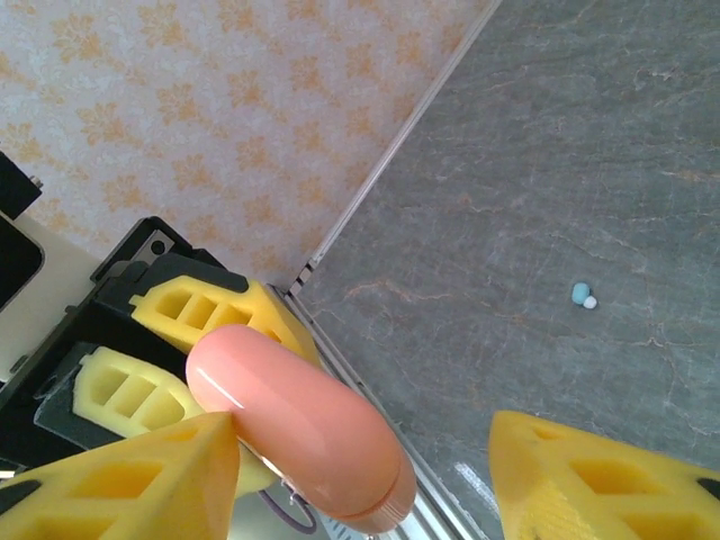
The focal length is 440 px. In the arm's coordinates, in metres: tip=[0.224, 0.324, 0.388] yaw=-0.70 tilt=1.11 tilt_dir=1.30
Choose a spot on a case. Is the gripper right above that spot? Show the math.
Case: pixel (298, 422)
Where the gripper would land: (366, 431)
Error right in the image ≈ -0.005 m
Error up in the image ≈ 0.001 m
Image right, in the arm's axes = (cos(yaw), sin(yaw)) = (cos(-0.70), sin(-0.70)) = (0.765, -0.644)
Image up, in the arm's axes = (-sin(yaw), cos(yaw)) = (0.644, 0.765)
Move = error right · image right + error up · image up = -0.005 · (0.765, -0.644) + 0.001 · (0.644, 0.765) = (-0.003, 0.004) m
Target = tip + move = (0.224, 0.324) + (-0.003, 0.004) = (0.221, 0.328) m
Distance to move = √((-0.003)² + 0.004²) = 0.005 m
Lined up (within 0.02 m)? 0.005 < 0.02, so yes
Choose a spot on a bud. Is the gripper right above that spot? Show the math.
Bud: pixel (581, 295)
Where the gripper would land: (366, 431)
Error right in the image ≈ -0.022 m (measured in the arm's xy plane; from this camera angle, the point appears right of the landing spot)
Error up in the image ≈ 0.167 m
Image right, in the arm's axes = (cos(yaw), sin(yaw)) = (cos(-0.70), sin(-0.70)) = (0.765, -0.644)
Image up, in the arm's axes = (-sin(yaw), cos(yaw)) = (0.644, 0.765)
Move = error right · image right + error up · image up = -0.022 · (0.765, -0.644) + 0.167 · (0.644, 0.765) = (0.091, 0.142) m
Target = tip + move = (0.224, 0.324) + (0.091, 0.142) = (0.315, 0.466) m
Distance to move = √(0.091² + 0.142²) = 0.169 m
Lined up (within 0.02 m)? 0.169 ≥ 0.02, so no
